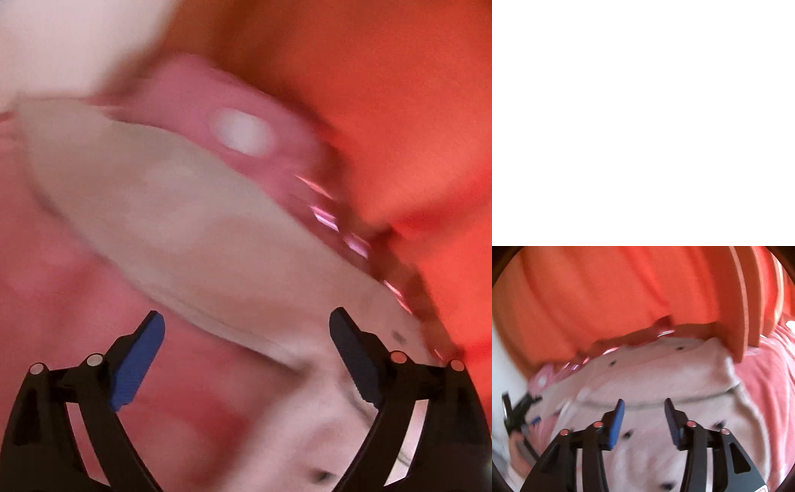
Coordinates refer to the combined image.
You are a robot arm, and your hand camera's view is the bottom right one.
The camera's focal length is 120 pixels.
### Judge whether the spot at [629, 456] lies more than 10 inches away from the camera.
No

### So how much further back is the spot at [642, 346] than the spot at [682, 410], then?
~7.5 inches

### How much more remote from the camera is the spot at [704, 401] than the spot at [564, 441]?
~5.8 inches

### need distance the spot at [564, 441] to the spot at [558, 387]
~20.5 inches

